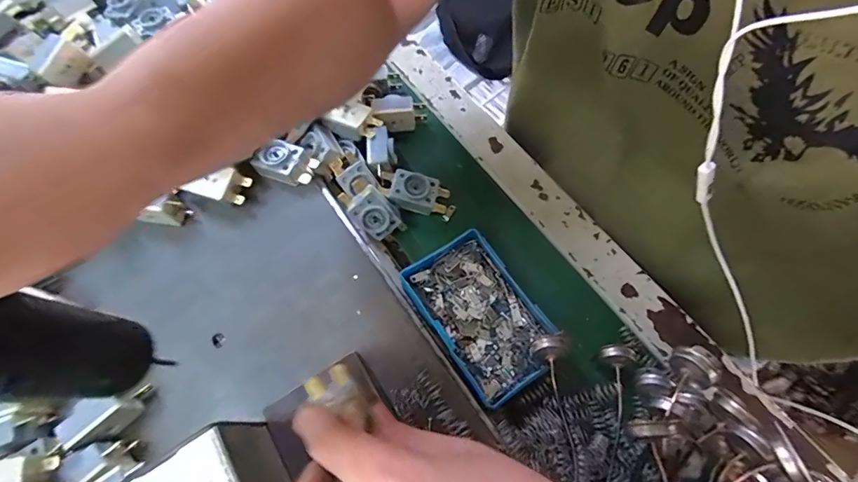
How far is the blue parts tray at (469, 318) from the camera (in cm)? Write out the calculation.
Endpoints: (438, 248), (530, 384)
True span ≈ 12.0 cm
Apparent span = √((530 − 438)² + (384 − 248)²) = 164 px
Focal length ≈ 440 px
Depth = focal length × true span / apparent span = 440 × 12.0 / 164 = 32.2 cm
